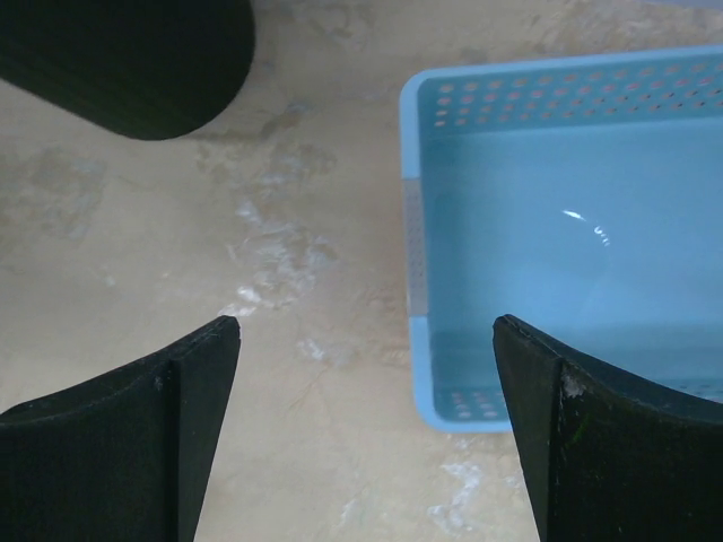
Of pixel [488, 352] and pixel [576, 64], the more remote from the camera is pixel [488, 352].
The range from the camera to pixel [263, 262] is 38.3 cm.
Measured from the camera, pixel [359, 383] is 36.9 cm away.
